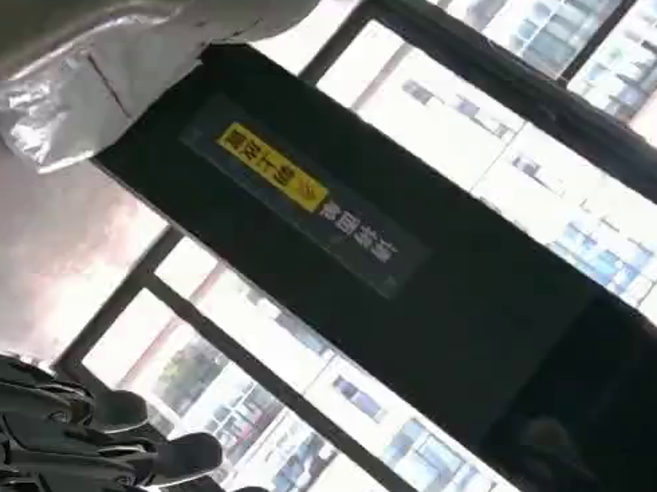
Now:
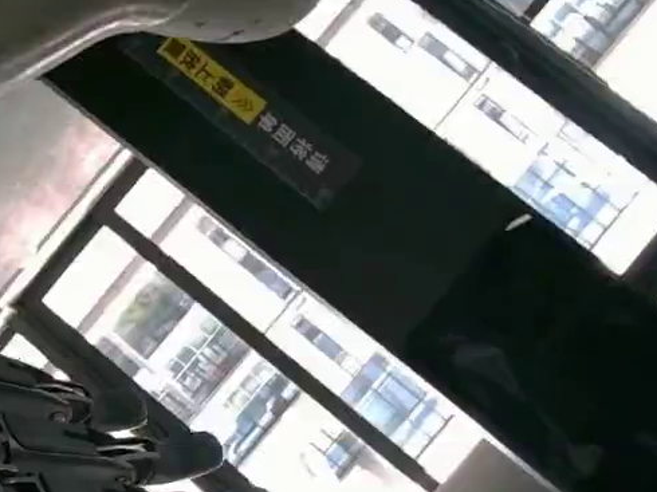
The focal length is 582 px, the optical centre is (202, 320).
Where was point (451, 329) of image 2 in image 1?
[531, 423]
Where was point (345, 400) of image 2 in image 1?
[384, 460]
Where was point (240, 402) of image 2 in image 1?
[276, 462]
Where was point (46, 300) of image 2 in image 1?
[85, 362]
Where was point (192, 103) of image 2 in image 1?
[251, 191]
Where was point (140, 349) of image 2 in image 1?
[175, 407]
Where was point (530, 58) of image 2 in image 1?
[567, 118]
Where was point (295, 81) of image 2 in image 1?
[357, 169]
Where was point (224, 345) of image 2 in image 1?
[259, 403]
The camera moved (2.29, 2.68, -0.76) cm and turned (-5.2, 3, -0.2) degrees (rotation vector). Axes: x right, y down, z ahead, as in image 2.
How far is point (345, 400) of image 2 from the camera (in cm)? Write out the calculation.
Match in image 1: (384, 460)
Lens distortion: small
Without the rotation = (384, 460) rotated by (5.2, -3, 0.2) degrees = (348, 404)
Shift in y = 404 − 400 = 4 px, too small to triangulate
Depth ≈ 225.4 cm
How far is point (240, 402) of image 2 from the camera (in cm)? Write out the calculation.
Match in image 1: (276, 462)
Lens distortion: small
Without the rotation = (276, 462) rotated by (5.2, -3, 0.2) degrees = (244, 407)
Shift in y = 407 − 402 = 5 px, too small to triangulate
Depth ≈ 233.3 cm
